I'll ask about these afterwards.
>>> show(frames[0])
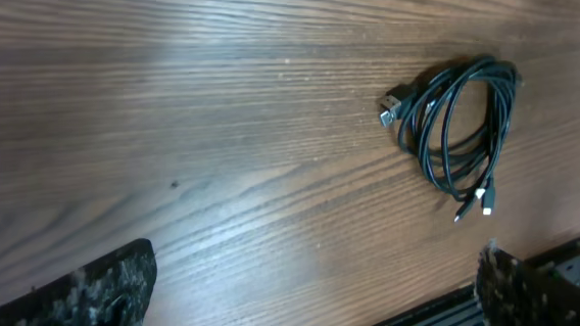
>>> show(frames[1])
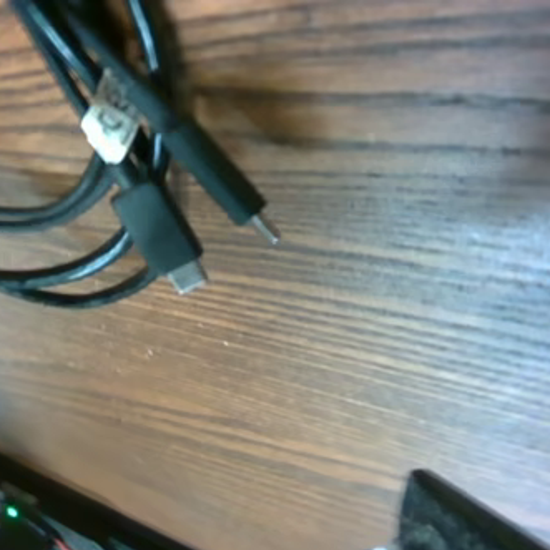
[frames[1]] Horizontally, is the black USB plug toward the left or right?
Left
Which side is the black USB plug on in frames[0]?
Right
